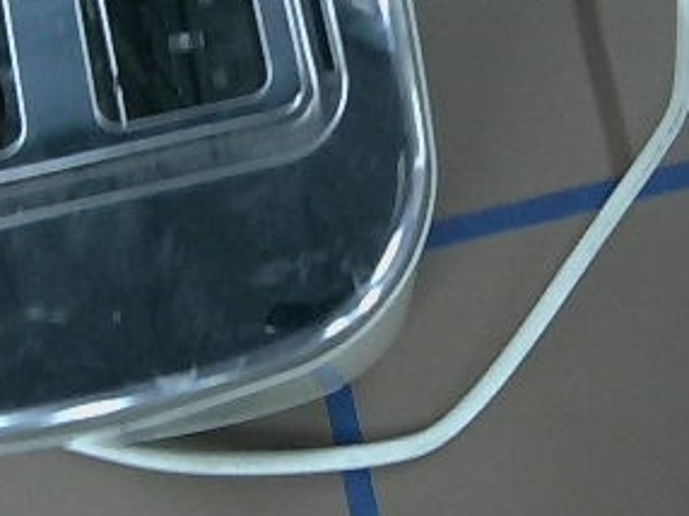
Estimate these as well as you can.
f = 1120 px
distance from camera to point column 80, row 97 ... 257 millimeters
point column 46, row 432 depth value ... 235 millimeters
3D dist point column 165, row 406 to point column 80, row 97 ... 75 millimeters
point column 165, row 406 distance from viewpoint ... 234 millimeters
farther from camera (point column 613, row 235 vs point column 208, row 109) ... Point column 613, row 235
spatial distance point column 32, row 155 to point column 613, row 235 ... 242 millimeters
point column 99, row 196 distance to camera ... 244 millimeters
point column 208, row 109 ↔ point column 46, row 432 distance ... 76 millimeters
